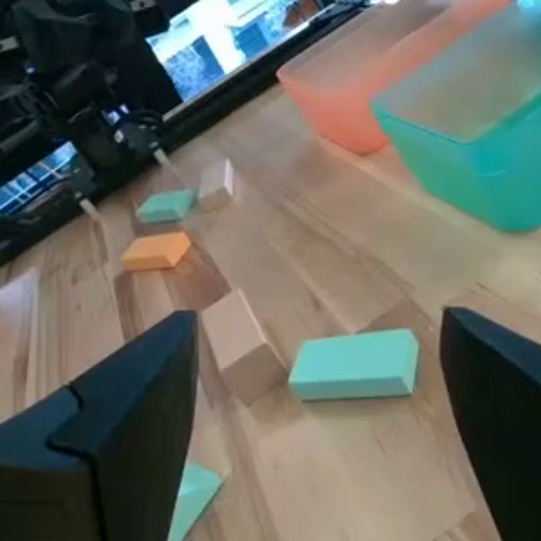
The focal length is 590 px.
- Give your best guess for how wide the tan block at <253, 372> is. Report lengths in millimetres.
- Somewhere near 30 millimetres.
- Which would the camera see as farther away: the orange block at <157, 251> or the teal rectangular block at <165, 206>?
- The farther one is the teal rectangular block.
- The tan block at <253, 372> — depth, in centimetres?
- Estimated at 31.5 centimetres.
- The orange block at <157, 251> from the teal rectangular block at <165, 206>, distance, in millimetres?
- Around 88 millimetres, point to point.
